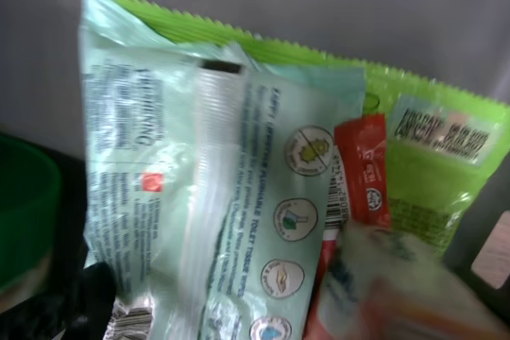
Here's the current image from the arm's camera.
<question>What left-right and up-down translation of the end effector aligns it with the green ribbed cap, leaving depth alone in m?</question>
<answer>left by 0.086 m, then up by 0.026 m</answer>
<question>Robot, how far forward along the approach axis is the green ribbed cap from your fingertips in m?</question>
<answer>0.020 m</answer>
